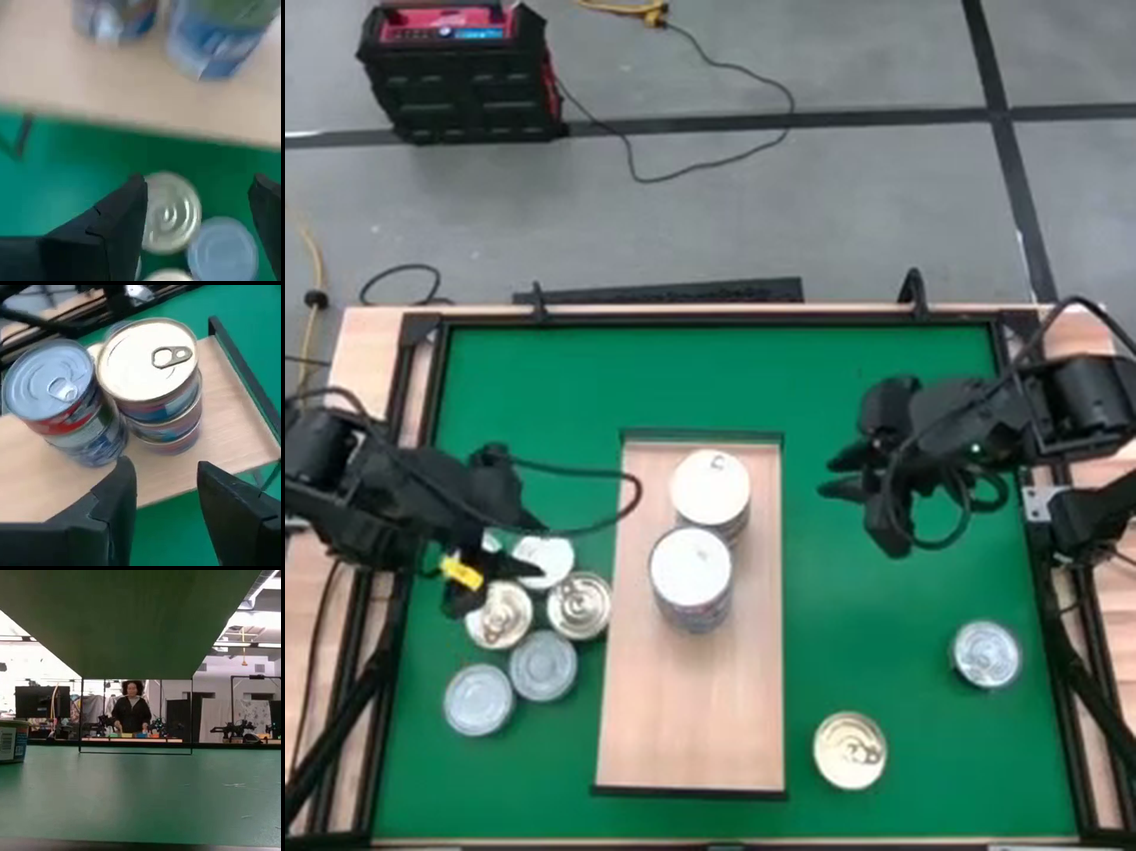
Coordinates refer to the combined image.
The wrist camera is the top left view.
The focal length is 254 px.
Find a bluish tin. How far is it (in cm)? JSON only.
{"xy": [221, 246], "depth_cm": 29.5}
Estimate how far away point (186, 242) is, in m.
0.281
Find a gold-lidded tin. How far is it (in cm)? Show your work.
Position in the image: (168, 215)
Endpoints: (170, 253), (173, 173)
Size in the image = sqrt((173 - 170)^2 + (253 - 173)^2) = 80 px
Physical size: about 9.0 cm
Depth = focal length * physical size / size in the image = 254 * 9.0 / 80 = 28.6 cm
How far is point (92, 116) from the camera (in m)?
0.206
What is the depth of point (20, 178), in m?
0.319
